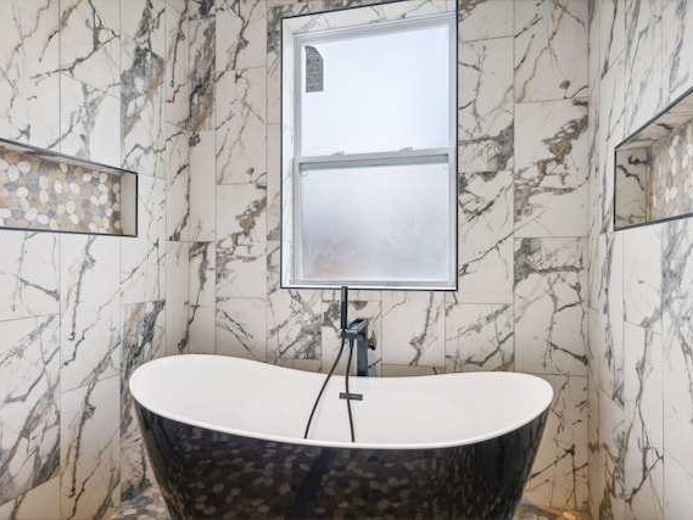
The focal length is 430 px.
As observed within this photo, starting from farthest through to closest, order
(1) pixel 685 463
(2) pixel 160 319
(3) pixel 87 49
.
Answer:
(2) pixel 160 319, (3) pixel 87 49, (1) pixel 685 463

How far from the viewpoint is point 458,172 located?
2092mm

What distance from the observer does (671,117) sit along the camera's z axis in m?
1.25

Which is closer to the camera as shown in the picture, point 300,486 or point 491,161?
point 300,486

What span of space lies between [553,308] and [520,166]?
0.68 meters

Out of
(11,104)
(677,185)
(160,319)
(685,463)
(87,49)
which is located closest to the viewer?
(685,463)

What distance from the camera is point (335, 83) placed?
2493 millimetres

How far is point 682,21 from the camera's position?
1120mm

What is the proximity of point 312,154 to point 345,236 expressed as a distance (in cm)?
53

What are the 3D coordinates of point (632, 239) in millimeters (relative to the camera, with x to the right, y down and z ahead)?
(968, -70, 1453)

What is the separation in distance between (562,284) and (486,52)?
115cm

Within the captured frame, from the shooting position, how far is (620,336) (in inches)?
61.7

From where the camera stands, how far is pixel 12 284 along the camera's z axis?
1554 millimetres

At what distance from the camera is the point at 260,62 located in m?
2.36

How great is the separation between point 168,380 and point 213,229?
0.87 meters

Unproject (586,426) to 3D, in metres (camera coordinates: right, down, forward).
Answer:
(1.10, 0.76, 1.97)

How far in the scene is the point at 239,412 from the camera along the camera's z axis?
2.03 meters

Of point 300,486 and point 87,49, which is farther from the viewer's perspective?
point 87,49

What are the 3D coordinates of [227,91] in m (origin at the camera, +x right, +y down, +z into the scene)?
(-0.67, -0.94, 2.41)

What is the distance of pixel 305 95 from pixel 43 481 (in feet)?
7.28

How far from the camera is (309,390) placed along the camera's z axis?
2.04 meters

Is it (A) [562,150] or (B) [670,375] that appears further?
(A) [562,150]

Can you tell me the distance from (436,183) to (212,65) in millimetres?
1423
